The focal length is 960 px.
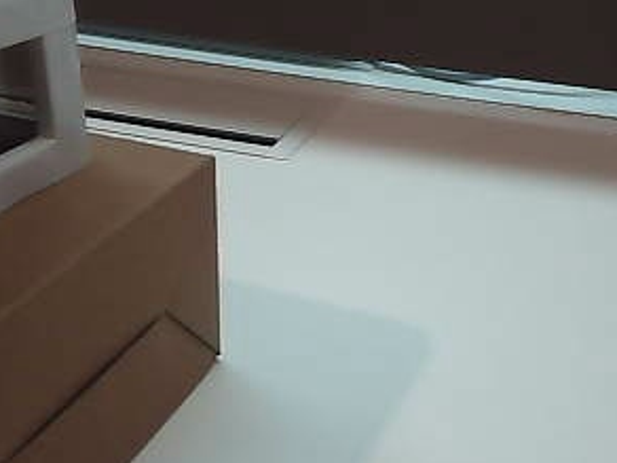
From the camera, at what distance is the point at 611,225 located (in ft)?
1.717

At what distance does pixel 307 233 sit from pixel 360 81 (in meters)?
0.245

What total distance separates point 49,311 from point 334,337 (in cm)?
16.8

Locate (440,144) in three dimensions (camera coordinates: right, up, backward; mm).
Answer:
(85, 56, -620)

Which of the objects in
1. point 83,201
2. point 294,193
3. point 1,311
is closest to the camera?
point 1,311

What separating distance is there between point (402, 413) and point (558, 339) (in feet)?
0.300

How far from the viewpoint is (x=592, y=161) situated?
0.603 m

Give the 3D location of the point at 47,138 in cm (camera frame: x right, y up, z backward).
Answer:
(-8.5, 3.0, -31.9)

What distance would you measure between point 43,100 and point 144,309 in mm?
76

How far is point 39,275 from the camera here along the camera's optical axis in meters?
0.275

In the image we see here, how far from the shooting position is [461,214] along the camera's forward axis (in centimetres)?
52.9

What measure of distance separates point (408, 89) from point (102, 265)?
0.447 m

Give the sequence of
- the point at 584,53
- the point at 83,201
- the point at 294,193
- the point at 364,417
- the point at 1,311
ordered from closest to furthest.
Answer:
the point at 1,311
the point at 83,201
the point at 364,417
the point at 294,193
the point at 584,53

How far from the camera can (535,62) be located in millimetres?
650

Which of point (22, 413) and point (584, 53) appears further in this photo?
point (584, 53)

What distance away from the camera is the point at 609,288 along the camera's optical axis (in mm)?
461

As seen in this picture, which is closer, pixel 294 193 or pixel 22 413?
pixel 22 413

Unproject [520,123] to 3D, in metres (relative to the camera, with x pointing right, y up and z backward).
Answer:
(0.145, 0.073, -0.656)

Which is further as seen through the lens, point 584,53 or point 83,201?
point 584,53

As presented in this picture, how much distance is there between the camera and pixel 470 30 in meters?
0.655

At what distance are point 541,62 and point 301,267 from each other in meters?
0.273

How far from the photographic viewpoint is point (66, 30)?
0.316 m

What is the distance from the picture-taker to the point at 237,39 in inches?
28.18
